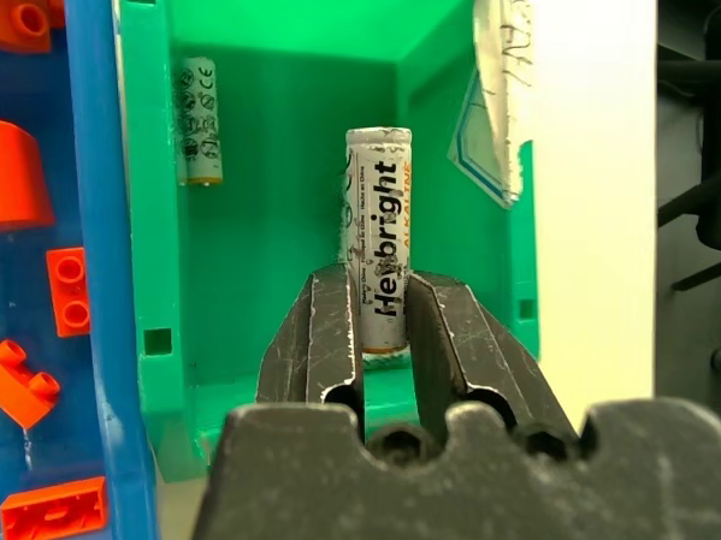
Q: Estimate depth: the white battery at column 377, row 189. A rough figure will do.
A: 10 cm
Q: Where along the depth axis is the surface at column 114, row 404, counting from the camera? A rough figure will do.
A: 13 cm
Q: What is the depth value of the surface at column 206, row 113? A rough figure will do.
A: 18 cm
Q: Depth reading at the surface at column 60, row 357? A rough figure will do.
A: 17 cm
Q: How far is it from the white battery at column 377, row 189 over to the surface at column 560, row 514? A rough figure will do.
A: 7 cm
Q: Can you tell how far the surface at column 397, row 113 is from the camera? A rough figure will do.
A: 23 cm
Q: Tell me the distance from the viewpoint to the surface at column 389, row 164. A rough figure will do.
A: 10 cm
